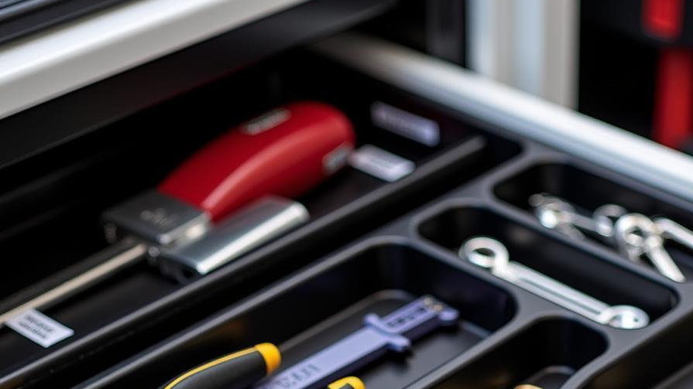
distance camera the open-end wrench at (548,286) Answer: Somewhere near 101.7 centimetres.
